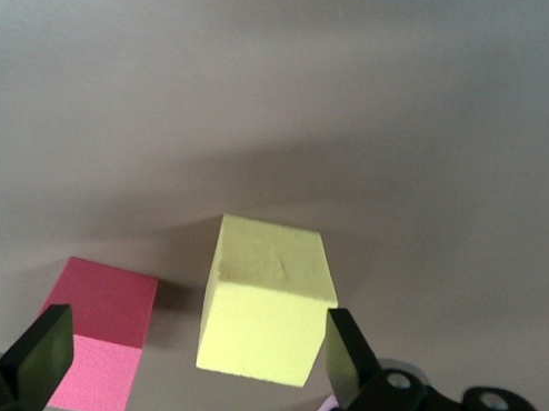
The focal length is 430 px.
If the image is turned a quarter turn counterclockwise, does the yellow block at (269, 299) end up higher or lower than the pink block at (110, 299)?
higher
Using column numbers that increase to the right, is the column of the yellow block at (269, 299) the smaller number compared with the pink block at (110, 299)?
no
